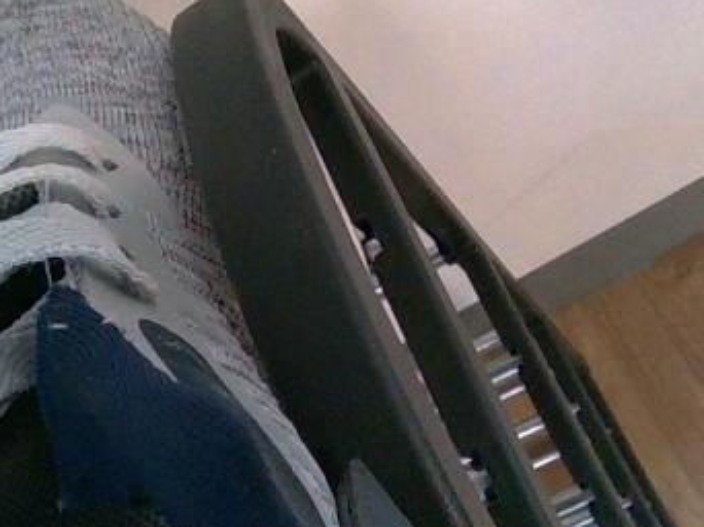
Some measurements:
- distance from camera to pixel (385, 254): 17 cm.
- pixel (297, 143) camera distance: 14 cm.
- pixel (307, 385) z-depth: 12 cm.
